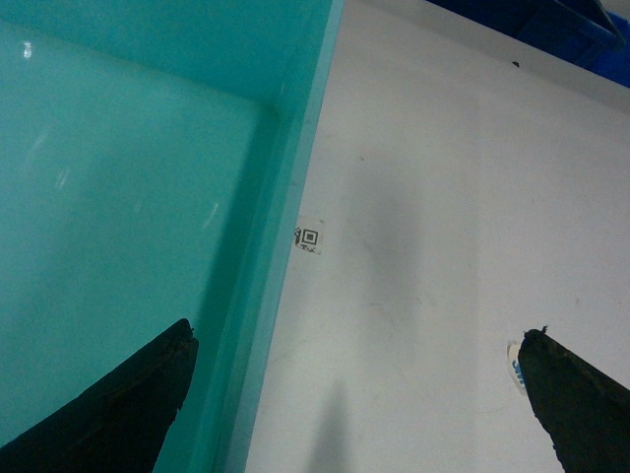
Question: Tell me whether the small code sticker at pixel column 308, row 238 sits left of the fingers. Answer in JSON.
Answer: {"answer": true}

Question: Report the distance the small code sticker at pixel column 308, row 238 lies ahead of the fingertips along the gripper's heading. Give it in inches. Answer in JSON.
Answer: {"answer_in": 4.1}

